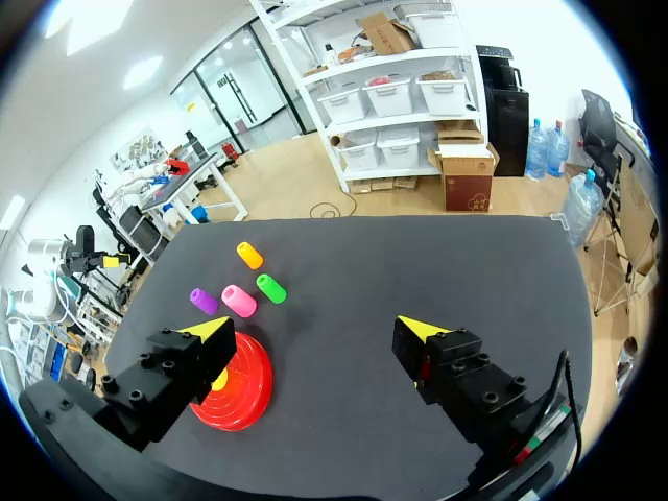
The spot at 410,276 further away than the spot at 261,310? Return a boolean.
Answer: False
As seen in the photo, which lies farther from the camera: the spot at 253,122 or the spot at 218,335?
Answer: The spot at 253,122
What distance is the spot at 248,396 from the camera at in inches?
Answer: About 9.2 in
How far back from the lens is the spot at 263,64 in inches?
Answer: About 126.3 in
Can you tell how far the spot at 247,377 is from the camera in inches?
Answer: About 10.1 in
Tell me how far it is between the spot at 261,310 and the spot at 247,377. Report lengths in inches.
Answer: About 5.0 in
